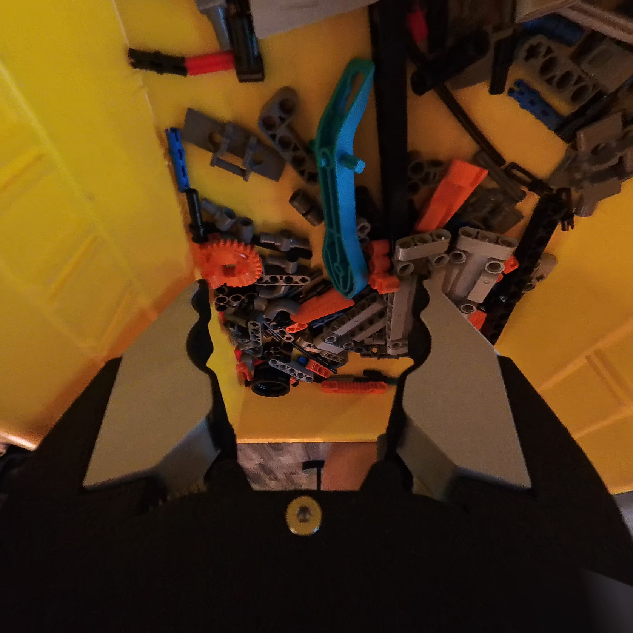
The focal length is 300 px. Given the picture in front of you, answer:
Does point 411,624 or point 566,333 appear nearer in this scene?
point 411,624

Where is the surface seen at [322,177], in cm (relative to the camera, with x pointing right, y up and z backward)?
(0.2, 5.3, -11.3)

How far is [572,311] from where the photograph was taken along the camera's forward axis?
155 millimetres

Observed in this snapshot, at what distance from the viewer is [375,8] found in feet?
0.264

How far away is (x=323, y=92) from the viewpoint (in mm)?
102

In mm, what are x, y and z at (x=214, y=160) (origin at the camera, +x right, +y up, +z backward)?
(-39, 59, -112)

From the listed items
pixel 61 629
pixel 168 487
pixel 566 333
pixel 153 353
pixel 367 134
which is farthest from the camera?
pixel 566 333

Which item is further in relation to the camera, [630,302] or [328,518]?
[630,302]

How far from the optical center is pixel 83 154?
79 millimetres

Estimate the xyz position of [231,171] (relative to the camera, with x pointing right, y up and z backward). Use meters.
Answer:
(-0.034, 0.059, -0.120)

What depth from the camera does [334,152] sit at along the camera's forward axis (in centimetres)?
10.1

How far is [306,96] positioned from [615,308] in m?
0.156

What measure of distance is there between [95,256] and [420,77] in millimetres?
113

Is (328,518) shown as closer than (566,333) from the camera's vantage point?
Yes

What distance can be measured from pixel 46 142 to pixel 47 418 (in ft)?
0.222

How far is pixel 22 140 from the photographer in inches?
2.48

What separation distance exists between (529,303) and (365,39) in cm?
16.3

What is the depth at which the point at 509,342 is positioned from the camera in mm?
203

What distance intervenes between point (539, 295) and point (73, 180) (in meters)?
0.215

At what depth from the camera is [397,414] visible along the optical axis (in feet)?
0.241

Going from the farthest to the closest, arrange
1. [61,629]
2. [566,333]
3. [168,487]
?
[566,333], [168,487], [61,629]

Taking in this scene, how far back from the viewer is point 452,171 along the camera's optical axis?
0.396 ft

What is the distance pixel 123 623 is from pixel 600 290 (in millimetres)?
191
